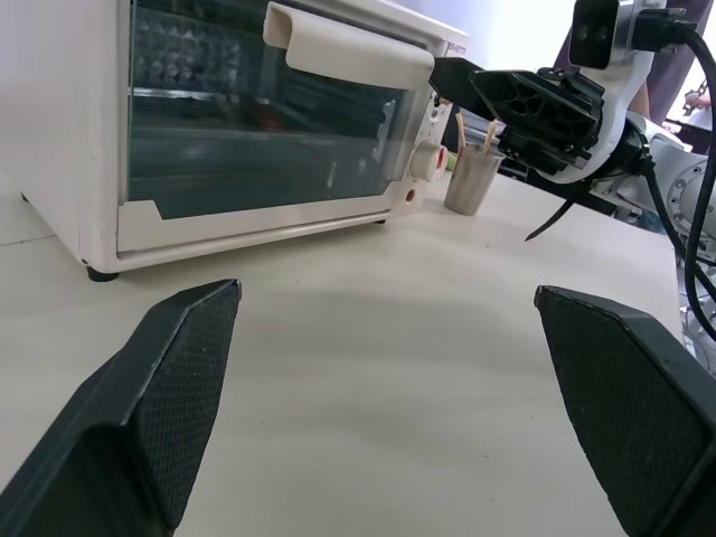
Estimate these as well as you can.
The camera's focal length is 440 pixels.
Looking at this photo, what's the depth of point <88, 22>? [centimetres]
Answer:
18.6 centimetres.
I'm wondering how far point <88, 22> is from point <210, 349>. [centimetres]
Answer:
About 18.1 centimetres apart.
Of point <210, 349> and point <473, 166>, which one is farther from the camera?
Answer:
Point <473, 166> is further away.
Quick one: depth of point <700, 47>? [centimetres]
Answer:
Looks like 22.3 centimetres.
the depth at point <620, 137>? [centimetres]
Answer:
26.6 centimetres or so.
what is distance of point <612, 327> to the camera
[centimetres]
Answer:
7.6 centimetres.
